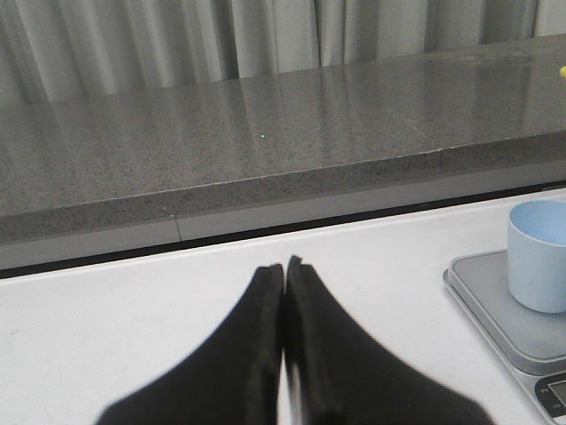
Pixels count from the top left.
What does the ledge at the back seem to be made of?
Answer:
It looks like speckled stone, such as granite.
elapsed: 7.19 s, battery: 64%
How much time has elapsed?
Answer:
7.19 s
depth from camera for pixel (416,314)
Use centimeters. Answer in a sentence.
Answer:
It's roughly 46.3 cm from the lens.
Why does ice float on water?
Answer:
Ice floats because it is less dense than liquid water.
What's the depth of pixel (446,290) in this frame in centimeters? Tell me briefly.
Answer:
49.0 cm or so.
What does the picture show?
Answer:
A dark gripper points over a white surface, with a light blue cup on a grey object at the right and a speckled grey ledge behind.
